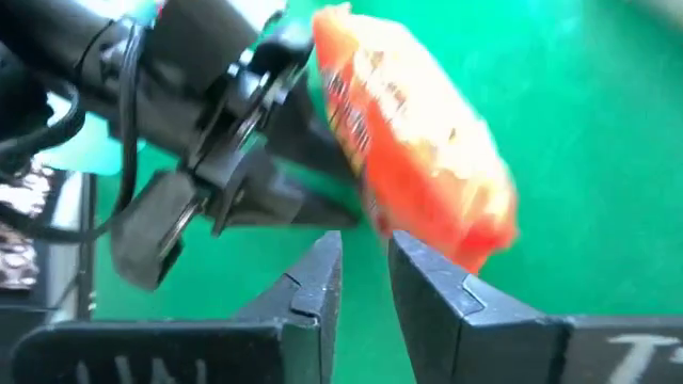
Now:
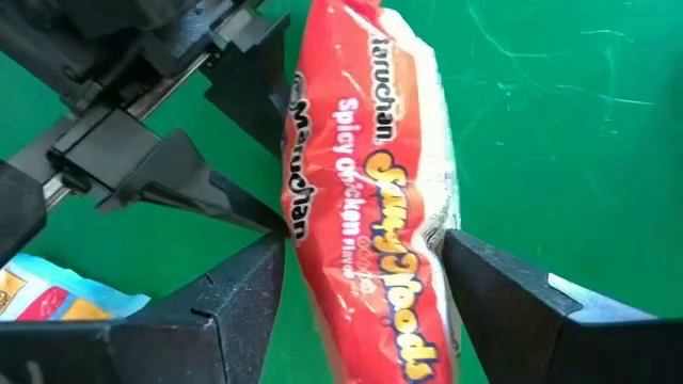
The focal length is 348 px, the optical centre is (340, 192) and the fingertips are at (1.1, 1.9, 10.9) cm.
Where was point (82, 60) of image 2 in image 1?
[197, 114]
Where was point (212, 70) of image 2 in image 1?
[266, 128]
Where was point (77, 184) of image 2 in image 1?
[203, 197]
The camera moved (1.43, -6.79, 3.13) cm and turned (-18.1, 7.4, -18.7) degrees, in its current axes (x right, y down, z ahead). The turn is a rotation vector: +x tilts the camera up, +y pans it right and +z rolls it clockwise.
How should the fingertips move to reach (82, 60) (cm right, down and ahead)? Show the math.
In image 1: (197, 114)
Lens distortion: small
Without the rotation = (197, 114) rotated by (18.1, -7.4, 18.7) degrees = (174, -87)
Disparity in y = -87 - 60 = -147 px
Pixels from centre = -87 - 192 = -279 px
Depth = (focal length × move down - pixels from centre × move ahead) / disparity = (348 × (-6.79) - (-279) × 3.13) / (-147) = (-2362.92 - (-873.27)) / (-147) = -1489.65 / (-147) = 10.1 cm
Right of the camera = (x - centre x) × depth / focal length = (82 - 340) × 10.1 / 348 = -7.5 cm
Down from the camera = (y - centre y) × depth / focal length = (60 - 192) × 10.1 / 348 = -3.8 cm
From the fingertips = (right, down, depth) - fingertips = (-7.5, -3.8, 10.1) - (1.1, 1.9, 10.9) = (-8.6, -5.7, -0.8) cm
Would the fingertips close on that exact spot? no
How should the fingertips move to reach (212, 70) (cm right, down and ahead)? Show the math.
In image 1: (266, 128)
Lens distortion: small
Without the rotation = (266, 128) rotated by (18.1, -7.4, 18.7) degrees = (254, -33)
Disparity in y = -33 - 70 = -103 px
Pixels from centre = -33 - 192 = -225 px
Depth = (focal length × move down - pixels from centre × move ahead) / disparity = (348 × (-6.79) - (-225) × 3.13) / (-103) = (-2362.92 - (-704.25)) / (-103) = -1658.67 / (-103) = 16.1 cm
Right of the camera = (x - centre x) × depth / focal length = (212 - 340) × 16.1 / 348 = -5.9 cm
Down from the camera = (y - centre y) × depth / focal length = (70 - 192) × 16.1 / 348 = -5.6 cm
From the fingertips = (right, down, depth) - fingertips = (-5.9, -5.6, 16.1) - (1.1, 1.9, 10.9) = (-7.0, -7.5, 5.2) cm
Would the fingertips close on that exact spot? no
